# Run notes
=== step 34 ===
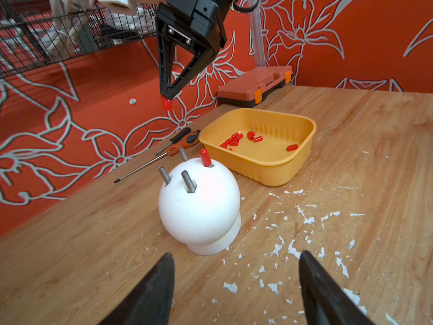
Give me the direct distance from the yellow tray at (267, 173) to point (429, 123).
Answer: Somewhere around 368 mm.
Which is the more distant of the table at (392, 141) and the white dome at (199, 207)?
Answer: The farther one is the table.
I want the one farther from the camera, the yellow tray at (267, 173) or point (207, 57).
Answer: That would be the yellow tray at (267, 173).
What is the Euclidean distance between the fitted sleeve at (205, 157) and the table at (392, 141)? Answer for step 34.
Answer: It comes to 377 mm.
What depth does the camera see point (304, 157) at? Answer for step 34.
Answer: Point (304, 157) sits about 330 mm away.
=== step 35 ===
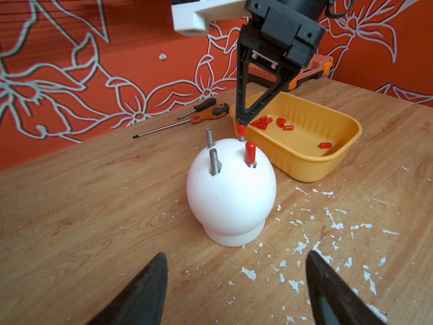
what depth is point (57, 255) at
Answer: Point (57, 255) sits about 285 mm away.
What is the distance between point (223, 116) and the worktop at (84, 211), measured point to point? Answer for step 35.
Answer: I get 361 mm.
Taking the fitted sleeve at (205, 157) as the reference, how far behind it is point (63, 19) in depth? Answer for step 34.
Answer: Approximately 76 mm.
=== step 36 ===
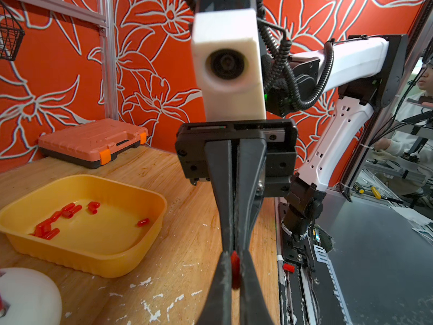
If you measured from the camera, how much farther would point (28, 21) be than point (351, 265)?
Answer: That's about 112 mm.
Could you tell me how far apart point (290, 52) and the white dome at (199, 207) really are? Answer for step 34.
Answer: approx 766 mm
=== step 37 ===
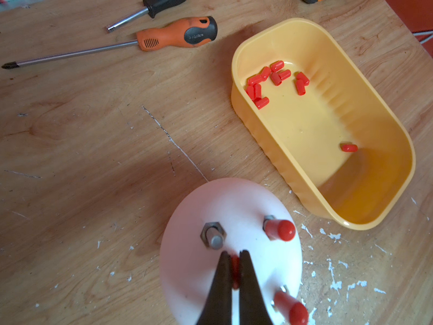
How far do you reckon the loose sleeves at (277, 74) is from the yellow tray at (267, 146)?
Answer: Around 120 mm.
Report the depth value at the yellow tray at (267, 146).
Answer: The depth is 228 mm.
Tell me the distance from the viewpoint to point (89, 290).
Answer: Approximately 198 mm.
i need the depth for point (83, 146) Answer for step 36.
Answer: 589 mm or so.
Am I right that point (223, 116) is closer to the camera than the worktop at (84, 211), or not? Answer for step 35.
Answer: No.
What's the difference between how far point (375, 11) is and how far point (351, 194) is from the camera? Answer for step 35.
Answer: Something like 229 mm.
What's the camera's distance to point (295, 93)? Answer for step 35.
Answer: 575 mm from the camera.
